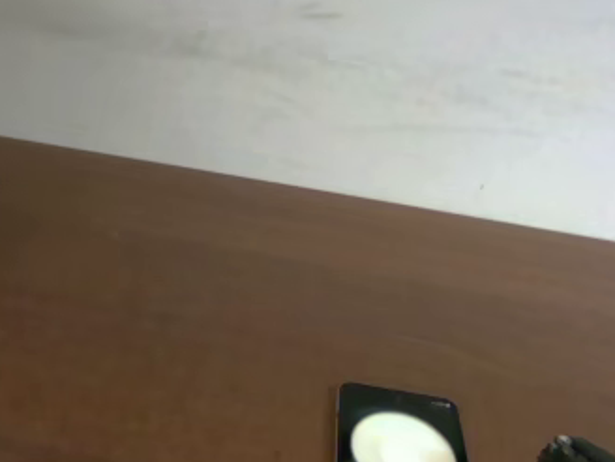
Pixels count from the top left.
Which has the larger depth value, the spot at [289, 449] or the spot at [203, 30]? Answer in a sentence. Of the spot at [289, 449] and the spot at [203, 30], the one farther from the camera is the spot at [203, 30].
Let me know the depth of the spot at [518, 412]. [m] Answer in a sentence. The z-distance from the camera to the spot at [518, 412] is 0.376 m.
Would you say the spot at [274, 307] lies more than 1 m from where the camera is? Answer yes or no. no
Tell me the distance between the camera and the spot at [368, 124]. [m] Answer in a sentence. The distance between the lens and the spot at [368, 124] is 0.597 m.
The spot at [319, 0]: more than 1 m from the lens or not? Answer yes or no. no
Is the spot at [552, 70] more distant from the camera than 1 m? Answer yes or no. no
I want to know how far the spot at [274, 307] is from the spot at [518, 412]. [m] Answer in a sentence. The segment joining the spot at [274, 307] and the spot at [518, 412] has a length of 0.173 m.
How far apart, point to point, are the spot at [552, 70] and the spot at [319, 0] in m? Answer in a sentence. The direct distance between the spot at [552, 70] and the spot at [319, 0] works out to 0.217 m.
